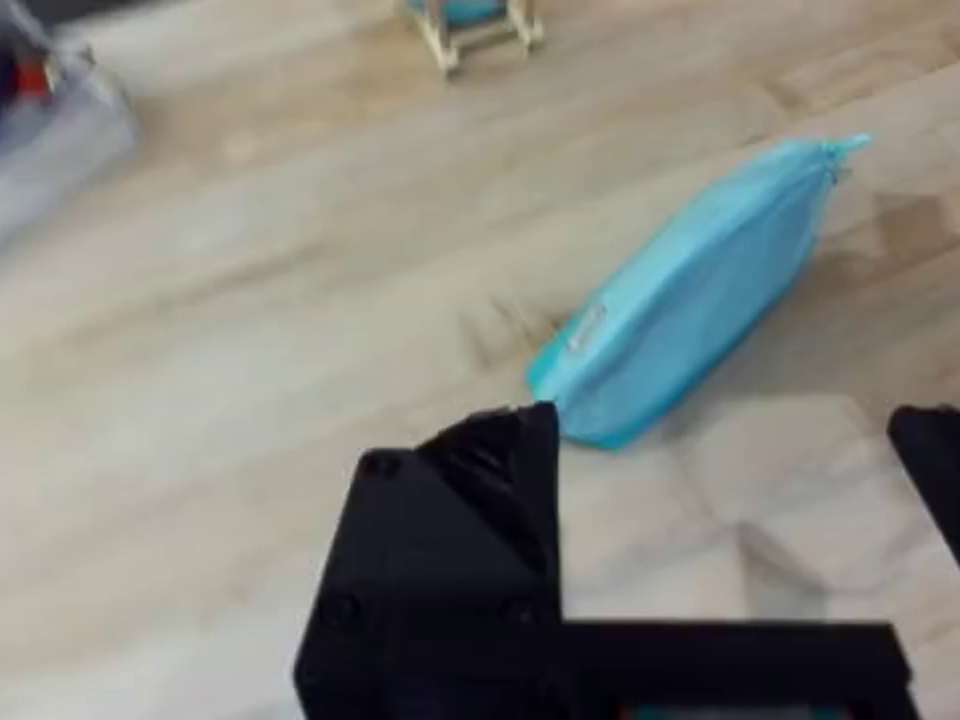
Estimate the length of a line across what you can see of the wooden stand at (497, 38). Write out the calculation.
True size ≈ 8.9 cm
Opposite edges: (425, 38), (543, 38)
Apparent size = 543 − 425 = 118 px
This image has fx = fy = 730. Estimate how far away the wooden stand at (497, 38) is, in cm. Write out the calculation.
Distance from the camera = focal length × true size ÷ apparent size = 730 × 8.9 ÷ 118 = 55.1 cm
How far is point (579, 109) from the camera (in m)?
0.54
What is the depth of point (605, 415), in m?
0.41
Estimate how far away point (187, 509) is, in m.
0.43
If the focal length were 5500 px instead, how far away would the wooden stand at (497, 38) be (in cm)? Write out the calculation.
Distance from the camera = focal length × true size ÷ apparent size = 5500 × 8.9 ÷ 118 = 414.8 cm
